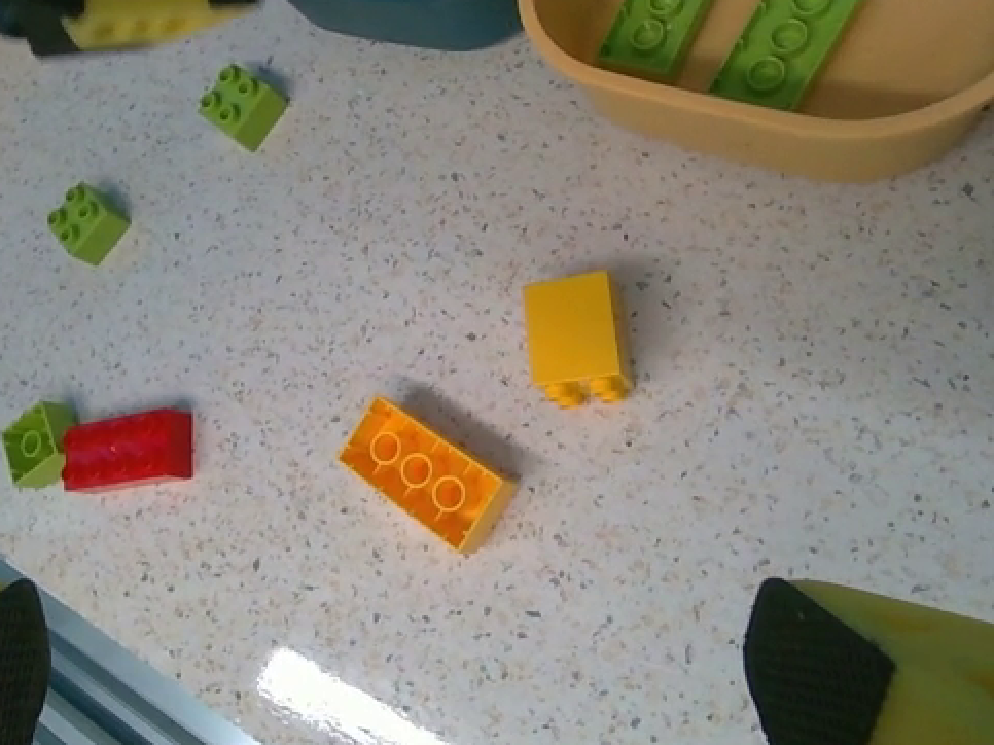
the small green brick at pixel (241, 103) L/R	left
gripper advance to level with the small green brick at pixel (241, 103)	13.4 inches
